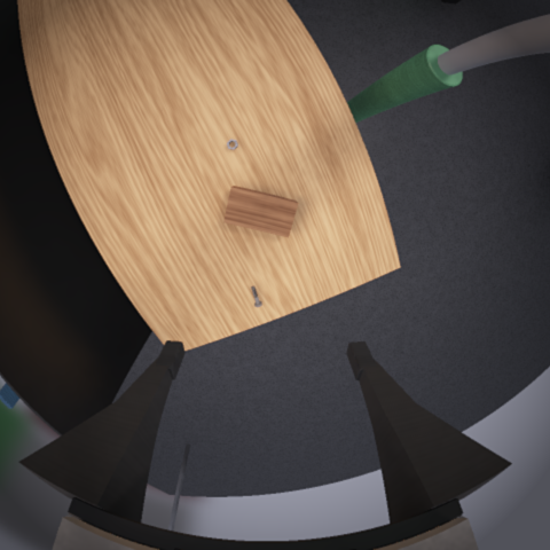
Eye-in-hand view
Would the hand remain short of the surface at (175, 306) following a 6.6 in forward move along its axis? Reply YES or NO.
YES
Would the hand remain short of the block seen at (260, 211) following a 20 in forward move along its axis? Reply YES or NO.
NO
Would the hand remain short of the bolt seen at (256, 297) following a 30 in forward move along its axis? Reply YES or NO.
NO
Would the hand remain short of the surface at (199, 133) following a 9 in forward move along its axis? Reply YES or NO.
YES
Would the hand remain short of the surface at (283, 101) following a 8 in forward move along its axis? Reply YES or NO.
YES
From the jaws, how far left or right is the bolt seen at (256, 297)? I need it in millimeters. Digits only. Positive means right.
-20
